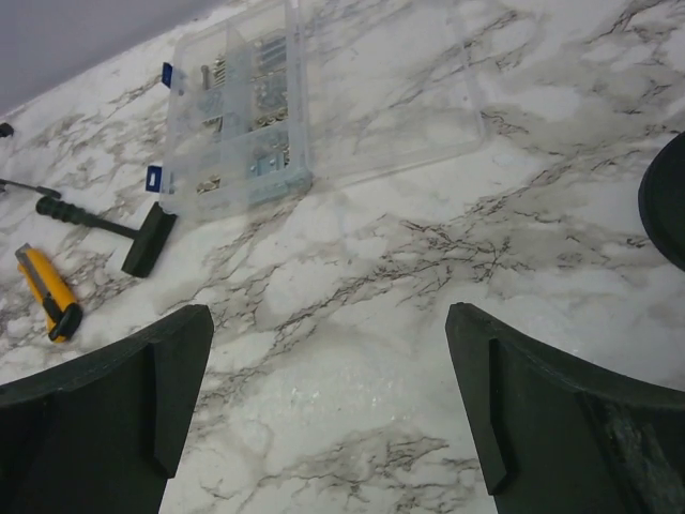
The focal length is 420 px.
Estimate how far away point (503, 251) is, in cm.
28.2
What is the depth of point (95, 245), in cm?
43.8
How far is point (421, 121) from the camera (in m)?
0.339
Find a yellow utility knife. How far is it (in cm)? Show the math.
Location: (48, 288)
Edges: (35, 296), (65, 283)
Apparent size = √((65 − 35)² + (296 − 283)²) = 33 px
Real size ≈ 3.4 cm
Depth = focal length × real size ÷ apparent size = 420 × 3.4 ÷ 33 = 43.3 cm
